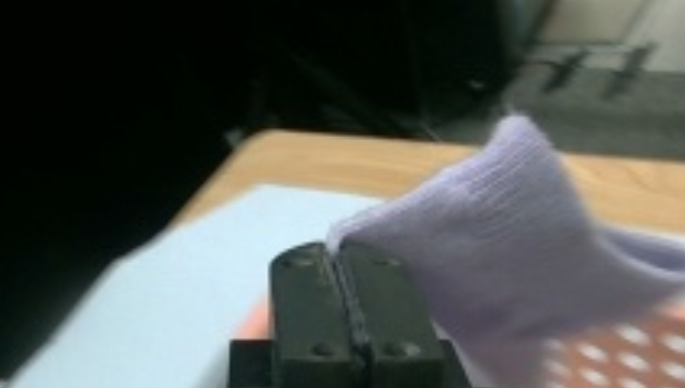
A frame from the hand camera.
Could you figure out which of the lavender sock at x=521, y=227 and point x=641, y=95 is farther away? Point x=641, y=95.
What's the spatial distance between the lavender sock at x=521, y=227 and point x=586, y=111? 150.8 cm.
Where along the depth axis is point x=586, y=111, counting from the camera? 154.2 cm.
